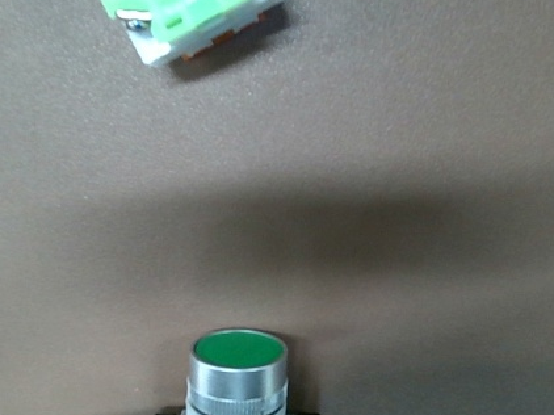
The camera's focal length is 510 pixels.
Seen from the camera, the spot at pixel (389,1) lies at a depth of 0.13 meters.
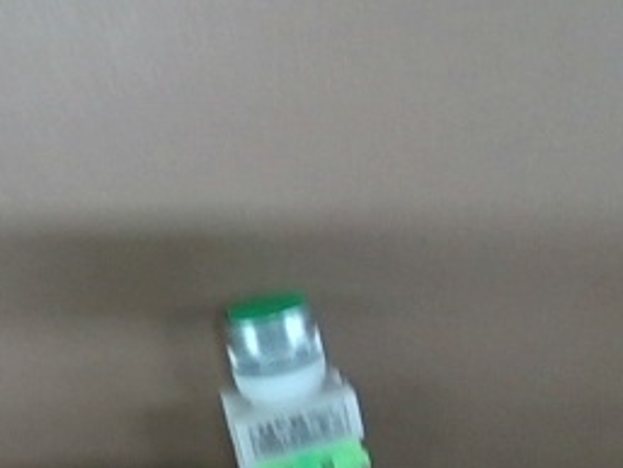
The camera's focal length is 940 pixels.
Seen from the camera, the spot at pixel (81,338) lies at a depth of 0.28 meters.
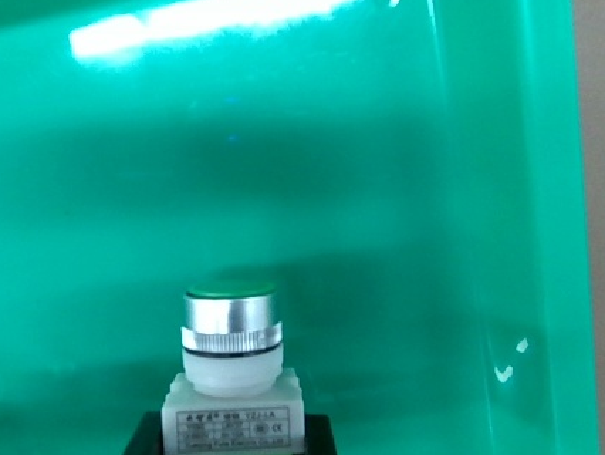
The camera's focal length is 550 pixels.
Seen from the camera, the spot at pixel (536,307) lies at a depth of 0.16 meters.
